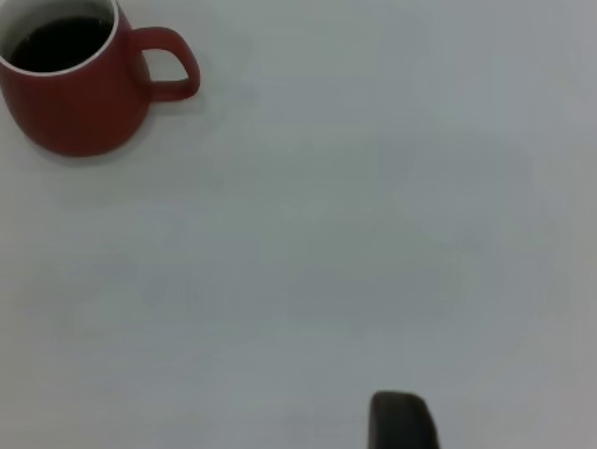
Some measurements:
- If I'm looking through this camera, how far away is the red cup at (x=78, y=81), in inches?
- Around 19.2 inches.
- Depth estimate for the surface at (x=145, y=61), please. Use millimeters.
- Around 553 millimeters.
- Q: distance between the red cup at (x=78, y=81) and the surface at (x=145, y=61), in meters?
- Around 0.076 meters.
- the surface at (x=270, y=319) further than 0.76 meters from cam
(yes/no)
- No.
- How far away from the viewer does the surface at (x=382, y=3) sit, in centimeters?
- Around 64.1 centimeters.
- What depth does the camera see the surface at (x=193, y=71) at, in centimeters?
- Around 55.6 centimeters.
